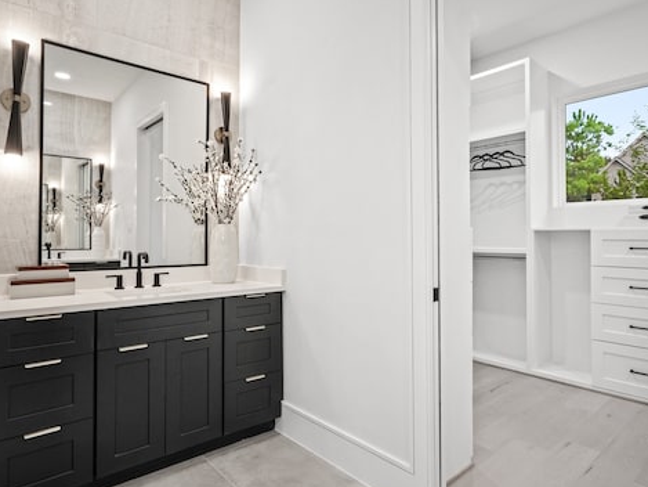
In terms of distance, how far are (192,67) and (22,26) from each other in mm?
861

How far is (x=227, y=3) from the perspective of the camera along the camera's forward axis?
2853mm

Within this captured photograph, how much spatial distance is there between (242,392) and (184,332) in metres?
0.48

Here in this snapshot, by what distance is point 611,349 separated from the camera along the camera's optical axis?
9.53 feet

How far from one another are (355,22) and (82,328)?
1.83 m

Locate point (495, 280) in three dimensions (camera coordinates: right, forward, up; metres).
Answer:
(1.58, 3.81, -0.34)

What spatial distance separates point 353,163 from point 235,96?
129 cm

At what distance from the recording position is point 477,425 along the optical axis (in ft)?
8.17

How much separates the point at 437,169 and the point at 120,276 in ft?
5.59

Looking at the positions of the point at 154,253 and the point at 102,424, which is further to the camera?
the point at 154,253

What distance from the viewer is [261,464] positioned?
210 centimetres

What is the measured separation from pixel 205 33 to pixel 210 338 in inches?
76.0

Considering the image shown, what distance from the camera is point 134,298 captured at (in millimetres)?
1950

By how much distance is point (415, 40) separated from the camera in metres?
1.73

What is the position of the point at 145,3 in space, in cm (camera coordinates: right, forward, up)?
(-104, 255, 140)

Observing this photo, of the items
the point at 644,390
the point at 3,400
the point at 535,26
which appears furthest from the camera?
the point at 535,26

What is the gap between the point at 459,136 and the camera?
1947 millimetres

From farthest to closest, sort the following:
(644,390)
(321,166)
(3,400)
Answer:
(644,390)
(321,166)
(3,400)

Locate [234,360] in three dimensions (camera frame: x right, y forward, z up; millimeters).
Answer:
(-467, 2259, -614)

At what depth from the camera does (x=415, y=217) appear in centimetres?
174

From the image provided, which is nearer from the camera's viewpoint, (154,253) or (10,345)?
(10,345)

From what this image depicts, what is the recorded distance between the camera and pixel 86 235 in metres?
2.38
